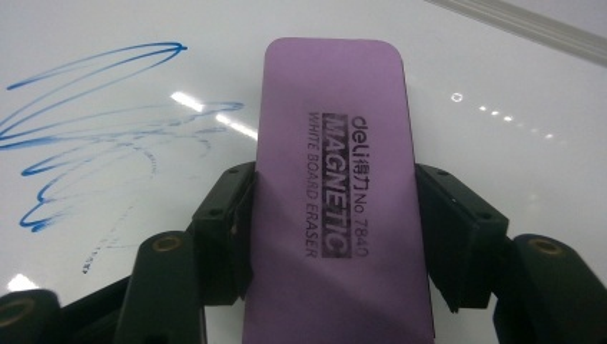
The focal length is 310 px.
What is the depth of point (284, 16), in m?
0.154
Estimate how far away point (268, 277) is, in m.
0.078
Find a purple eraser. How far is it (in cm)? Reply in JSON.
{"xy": [338, 290], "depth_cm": 7.7}
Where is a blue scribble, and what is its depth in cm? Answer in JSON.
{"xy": [99, 138], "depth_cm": 12.7}
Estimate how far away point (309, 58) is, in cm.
9.6
